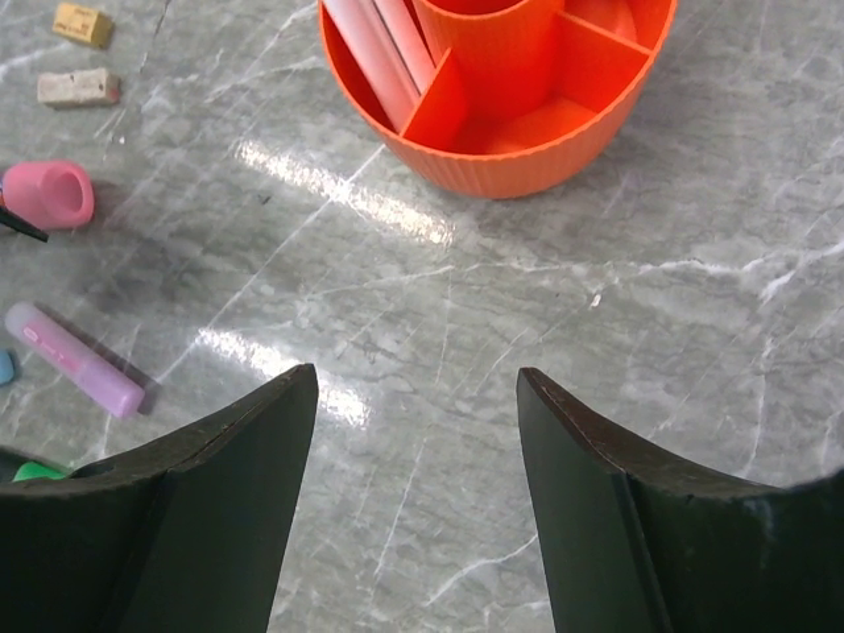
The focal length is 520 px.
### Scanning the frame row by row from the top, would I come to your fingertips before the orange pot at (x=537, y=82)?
No.

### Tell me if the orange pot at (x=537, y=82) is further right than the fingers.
Yes

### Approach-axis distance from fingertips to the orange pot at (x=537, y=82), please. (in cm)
That'd be 15.9 centimeters.

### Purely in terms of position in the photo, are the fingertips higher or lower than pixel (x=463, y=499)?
The fingertips are higher in the photo.

